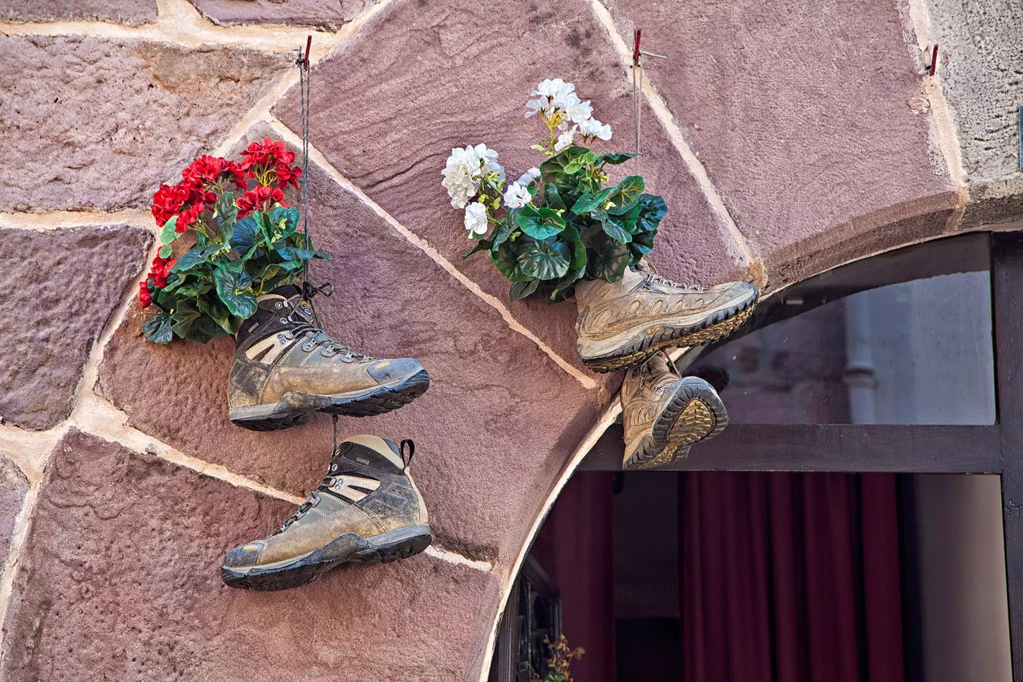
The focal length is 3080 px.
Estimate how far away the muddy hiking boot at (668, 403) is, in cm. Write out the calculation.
Endpoints: (663, 351), (663, 465)
True size ≈ 17.2 cm
Size in pixels = 465 − 351 = 114 px
Depth = focal length × true size ÷ size in pixels = 3080 × 17.2 ÷ 114 = 464.7 cm
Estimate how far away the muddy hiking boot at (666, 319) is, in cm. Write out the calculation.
Endpoints: (576, 339), (757, 289)
True size ≈ 28.4 cm
Size in pixels = √((757 − 576)² + (339 − 289)²) = 188 px
Depth = focal length × true size ÷ size in pixels = 3080 × 28.4 ÷ 188 = 465.3 cm
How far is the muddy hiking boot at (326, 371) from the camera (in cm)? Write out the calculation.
Endpoints: (229, 377), (429, 378)
True size ≈ 30.0 cm
Size in pixels = √((429 − 229)² + (378 − 377)²) = 200 px
Depth = focal length × true size ÷ size in pixels = 3080 × 30.0 ÷ 200 = 462.0 cm
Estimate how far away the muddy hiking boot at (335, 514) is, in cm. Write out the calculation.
Endpoints: (221, 567), (427, 513)
True size ≈ 32.0 cm
Size in pixels = √((427 − 221)² + (567 − 513)²) = 213 px
Depth = focal length × true size ÷ size in pixels = 3080 × 32.0 ÷ 213 = 462.7 cm
